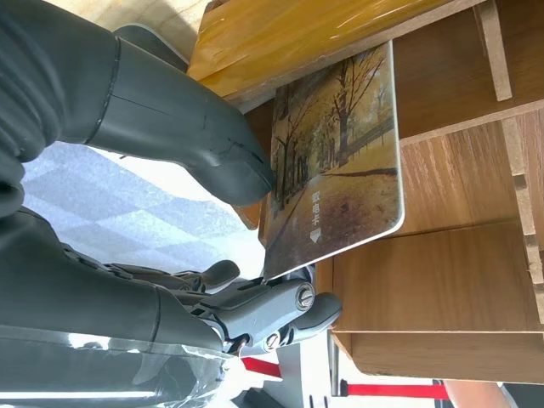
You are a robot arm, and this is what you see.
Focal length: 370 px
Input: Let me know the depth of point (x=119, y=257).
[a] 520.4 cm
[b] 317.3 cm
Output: b
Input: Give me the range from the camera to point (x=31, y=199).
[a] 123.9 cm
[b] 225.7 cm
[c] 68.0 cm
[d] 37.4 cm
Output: b
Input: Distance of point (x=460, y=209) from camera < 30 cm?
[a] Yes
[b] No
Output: a
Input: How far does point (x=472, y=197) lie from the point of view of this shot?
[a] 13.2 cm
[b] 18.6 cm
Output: b
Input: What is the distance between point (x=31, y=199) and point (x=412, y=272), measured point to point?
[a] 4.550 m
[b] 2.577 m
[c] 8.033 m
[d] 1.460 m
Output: b
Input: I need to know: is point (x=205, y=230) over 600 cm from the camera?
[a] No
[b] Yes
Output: a
